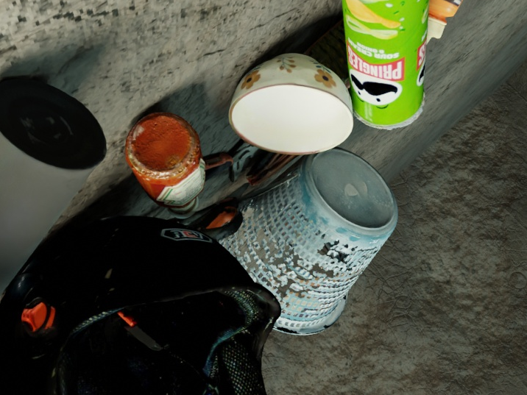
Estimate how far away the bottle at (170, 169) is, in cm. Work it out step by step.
Endpoints: (173, 113), (173, 212)
Real span ≈ 8.9 cm
Apparent span = 212 − 113 = 99 px
Focal length ≈ 680 px
Depth = focal length × real span ÷ apparent span = 680 × 8.9 ÷ 99 = 61.1 cm
